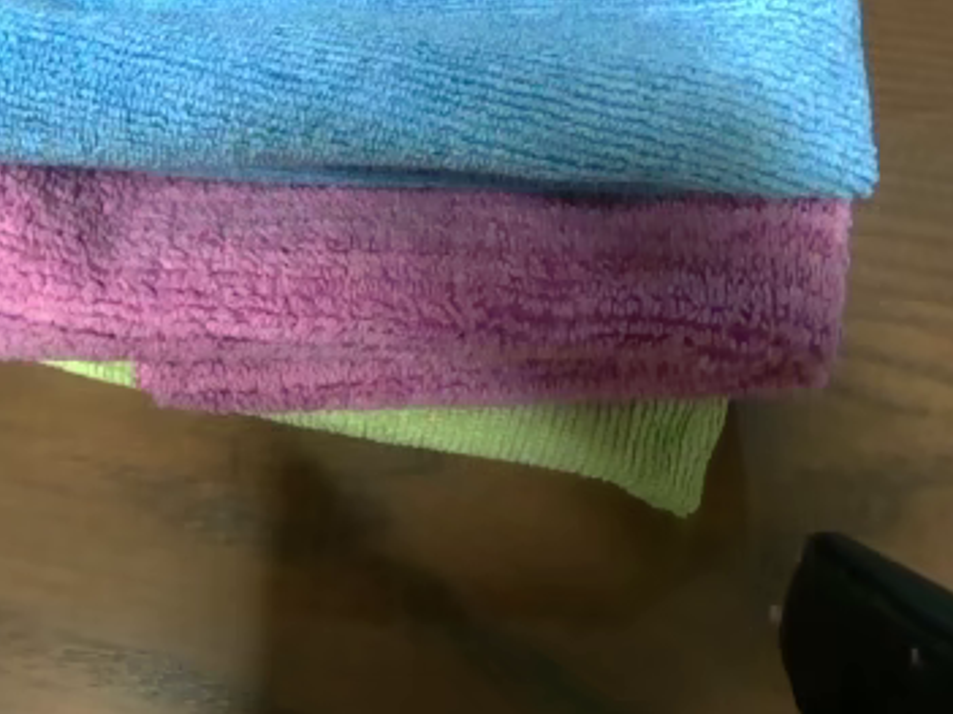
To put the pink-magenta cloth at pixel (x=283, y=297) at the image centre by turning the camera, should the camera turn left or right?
Left.

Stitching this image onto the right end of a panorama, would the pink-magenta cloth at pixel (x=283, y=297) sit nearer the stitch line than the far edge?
Yes.

